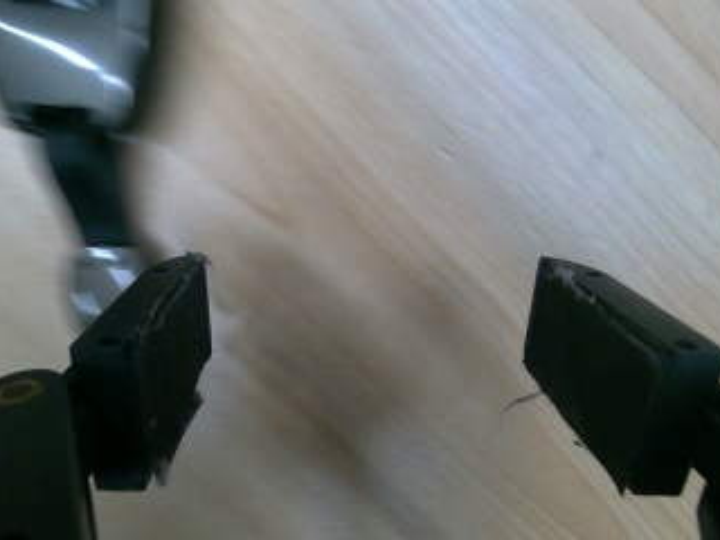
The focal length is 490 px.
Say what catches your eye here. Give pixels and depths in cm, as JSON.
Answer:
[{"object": "clip", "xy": [91, 280], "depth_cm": 11.4}, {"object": "blurred fob", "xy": [64, 57], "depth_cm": 9.5}]

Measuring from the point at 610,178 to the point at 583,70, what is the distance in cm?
2.6

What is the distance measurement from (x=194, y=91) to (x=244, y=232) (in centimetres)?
3.4

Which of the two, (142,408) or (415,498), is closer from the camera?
(142,408)

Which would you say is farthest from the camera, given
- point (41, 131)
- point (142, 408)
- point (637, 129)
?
point (637, 129)

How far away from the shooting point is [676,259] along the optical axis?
12.9 centimetres

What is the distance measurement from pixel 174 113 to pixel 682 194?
0.124 m

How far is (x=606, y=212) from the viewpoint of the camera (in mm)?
124

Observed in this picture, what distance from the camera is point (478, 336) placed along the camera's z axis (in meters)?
0.127

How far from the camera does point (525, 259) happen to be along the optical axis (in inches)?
4.90

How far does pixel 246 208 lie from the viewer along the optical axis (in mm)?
115

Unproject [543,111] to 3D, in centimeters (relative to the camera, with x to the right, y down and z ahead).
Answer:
(4.3, -3.7, 11.8)

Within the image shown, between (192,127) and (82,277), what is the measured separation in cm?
4.5

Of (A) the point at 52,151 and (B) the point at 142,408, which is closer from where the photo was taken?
(B) the point at 142,408

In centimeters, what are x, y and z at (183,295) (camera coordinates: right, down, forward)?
(-3.0, 0.4, 8.1)

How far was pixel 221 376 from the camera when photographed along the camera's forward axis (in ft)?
0.401

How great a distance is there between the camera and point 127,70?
0.327 feet

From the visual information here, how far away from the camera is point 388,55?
0.112 meters
